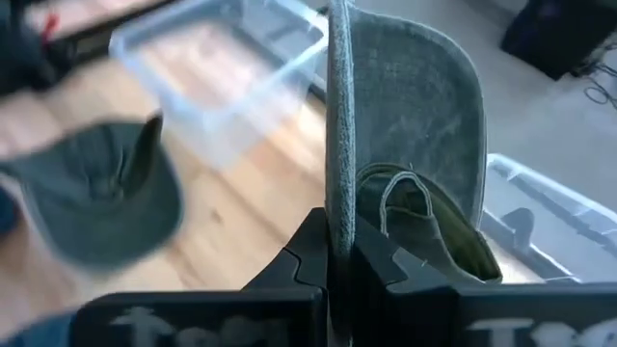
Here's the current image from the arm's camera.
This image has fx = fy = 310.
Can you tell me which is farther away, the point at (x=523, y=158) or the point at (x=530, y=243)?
The point at (x=523, y=158).
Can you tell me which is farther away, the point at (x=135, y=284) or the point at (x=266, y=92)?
The point at (x=266, y=92).
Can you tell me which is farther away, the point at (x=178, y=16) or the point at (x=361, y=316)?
The point at (x=178, y=16).
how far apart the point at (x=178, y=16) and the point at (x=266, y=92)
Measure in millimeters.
329 mm.
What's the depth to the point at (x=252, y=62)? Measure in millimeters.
613 mm.
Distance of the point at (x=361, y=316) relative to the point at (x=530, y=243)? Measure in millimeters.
465 mm.
